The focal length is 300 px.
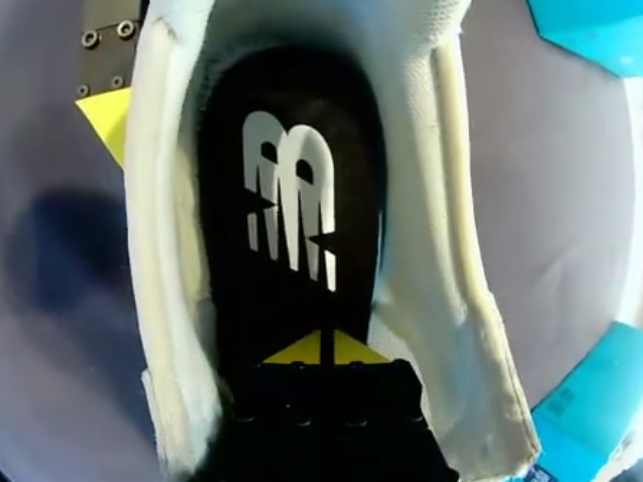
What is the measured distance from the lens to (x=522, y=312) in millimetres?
206

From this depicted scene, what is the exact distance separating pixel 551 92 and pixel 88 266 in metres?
0.337

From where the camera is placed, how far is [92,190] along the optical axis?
105 millimetres

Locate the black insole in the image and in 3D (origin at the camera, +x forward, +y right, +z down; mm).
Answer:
(297, 197), at (97, -8, -14)

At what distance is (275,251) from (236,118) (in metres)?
0.046

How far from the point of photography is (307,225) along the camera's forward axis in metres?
0.100

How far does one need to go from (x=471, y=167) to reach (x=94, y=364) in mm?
240

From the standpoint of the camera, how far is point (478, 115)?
15.6cm

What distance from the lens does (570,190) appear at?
0.203 meters

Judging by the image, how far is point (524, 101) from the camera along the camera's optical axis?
0.167 metres

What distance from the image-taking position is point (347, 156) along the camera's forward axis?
3.70 inches

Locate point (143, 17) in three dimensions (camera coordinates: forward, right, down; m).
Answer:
(0.060, -0.054, -0.065)

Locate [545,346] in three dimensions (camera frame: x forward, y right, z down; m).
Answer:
(0.237, 0.230, 0.114)

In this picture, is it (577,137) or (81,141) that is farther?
(577,137)

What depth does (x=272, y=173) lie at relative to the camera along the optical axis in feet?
0.309

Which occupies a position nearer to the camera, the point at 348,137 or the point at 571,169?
the point at 348,137

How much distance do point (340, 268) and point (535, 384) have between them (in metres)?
0.318

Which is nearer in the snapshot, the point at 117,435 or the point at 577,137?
the point at 117,435
